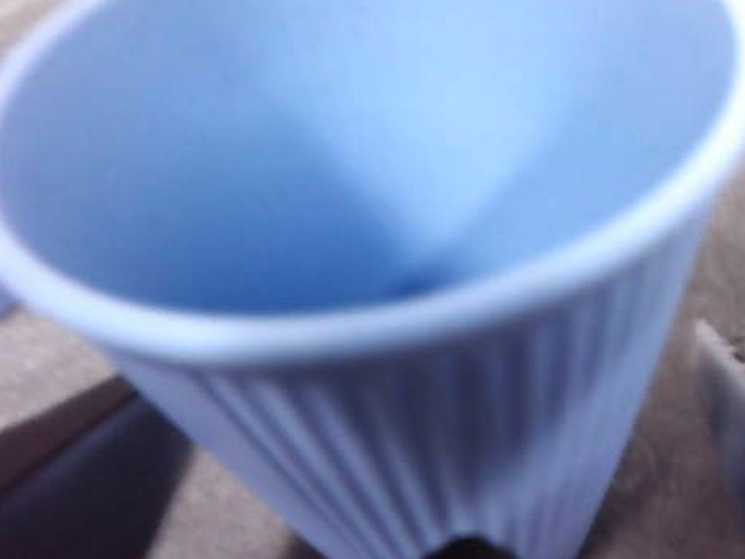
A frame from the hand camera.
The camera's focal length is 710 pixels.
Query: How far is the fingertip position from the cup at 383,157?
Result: It's 4.0 centimeters.
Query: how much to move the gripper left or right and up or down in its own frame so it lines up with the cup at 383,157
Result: You'd move 1.4 centimeters left and 3.5 centimeters up.
